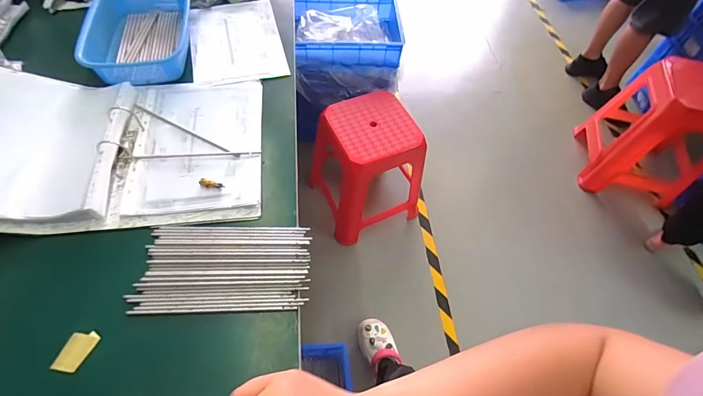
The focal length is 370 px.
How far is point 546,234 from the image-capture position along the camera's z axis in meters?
1.716

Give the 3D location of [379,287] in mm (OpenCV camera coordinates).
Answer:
(96, 305, 1247)

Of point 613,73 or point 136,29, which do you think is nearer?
point 136,29

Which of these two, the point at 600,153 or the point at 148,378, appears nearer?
the point at 148,378

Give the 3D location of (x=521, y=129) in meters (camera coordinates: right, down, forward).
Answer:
(0.829, -0.334, 1.793)

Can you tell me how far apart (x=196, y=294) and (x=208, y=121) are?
0.344 metres

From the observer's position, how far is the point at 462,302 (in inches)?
80.02

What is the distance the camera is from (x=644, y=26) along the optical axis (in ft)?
4.394

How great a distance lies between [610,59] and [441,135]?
0.848m

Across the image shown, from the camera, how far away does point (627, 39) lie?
143.1cm

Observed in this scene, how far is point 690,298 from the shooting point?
1.287 m

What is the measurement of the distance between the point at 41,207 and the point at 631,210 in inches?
69.78

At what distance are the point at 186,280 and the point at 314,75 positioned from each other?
2.886 ft

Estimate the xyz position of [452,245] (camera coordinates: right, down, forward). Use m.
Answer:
(0.578, 0.270, 2.095)

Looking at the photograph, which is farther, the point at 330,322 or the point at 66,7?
the point at 330,322

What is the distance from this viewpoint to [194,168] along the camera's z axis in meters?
0.670

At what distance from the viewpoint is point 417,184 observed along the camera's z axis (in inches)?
49.56

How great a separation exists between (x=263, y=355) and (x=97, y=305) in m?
0.270

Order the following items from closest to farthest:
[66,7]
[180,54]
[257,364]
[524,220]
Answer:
[257,364] → [180,54] → [66,7] → [524,220]

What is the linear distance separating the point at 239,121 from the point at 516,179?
4.892ft

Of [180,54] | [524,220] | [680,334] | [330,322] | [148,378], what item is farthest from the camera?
[524,220]

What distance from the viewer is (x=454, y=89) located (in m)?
1.982

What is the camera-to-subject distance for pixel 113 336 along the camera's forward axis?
0.550 m
